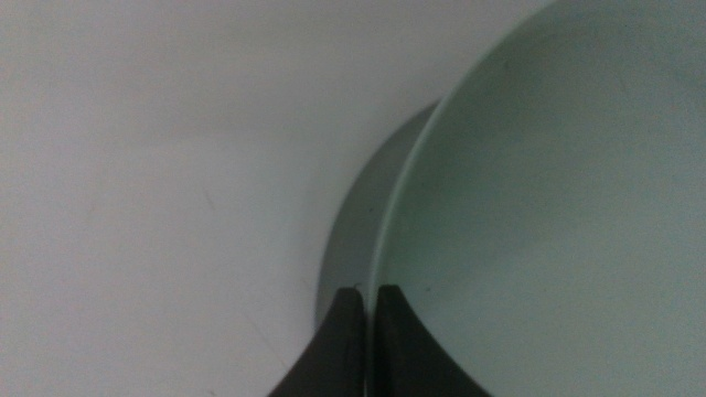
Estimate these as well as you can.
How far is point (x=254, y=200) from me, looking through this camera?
185 mm.
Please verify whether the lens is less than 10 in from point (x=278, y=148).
Yes.
